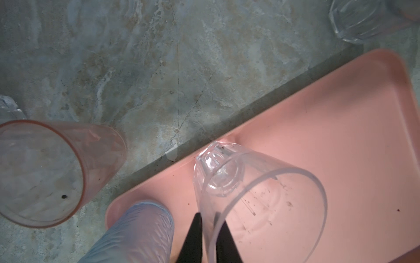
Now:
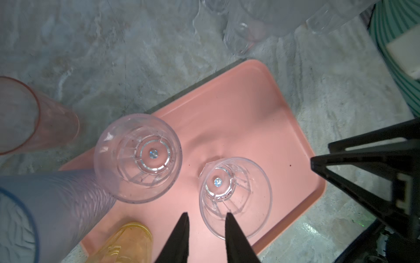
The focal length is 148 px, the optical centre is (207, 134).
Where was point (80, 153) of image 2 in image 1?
[129, 181]
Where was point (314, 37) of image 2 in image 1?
out of view
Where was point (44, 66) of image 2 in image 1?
[77, 70]
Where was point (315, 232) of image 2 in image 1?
out of view
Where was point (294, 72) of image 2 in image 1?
out of view
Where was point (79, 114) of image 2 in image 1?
[124, 133]
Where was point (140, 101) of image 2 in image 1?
[198, 117]
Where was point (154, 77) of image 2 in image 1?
[218, 80]
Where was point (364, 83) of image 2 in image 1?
out of view
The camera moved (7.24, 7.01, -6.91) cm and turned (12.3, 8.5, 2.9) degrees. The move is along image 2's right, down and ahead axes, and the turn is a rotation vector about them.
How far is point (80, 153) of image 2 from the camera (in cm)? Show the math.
Same point in image 1: (129, 181)
Lens distortion: small
Without the rotation = (129, 181) rotated by (-12.3, -8.5, -2.9) degrees = (91, 232)
Parallax in y = 232 - 153 = 79 px
Pixels from centre = 232 - 134 = 98 px
Depth = (focal length * move down - pixels from centre * move ahead) / parallax = (148 * 7.01 - 98 * (-6.91)) / 79 = (1037.48 - (-677.18)) / 79 = 1714.66 / 79 = 21.7 cm
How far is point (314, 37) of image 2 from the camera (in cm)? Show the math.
Same point in image 1: out of view, so can't triangulate
Depth by eye ~ 31.1 cm
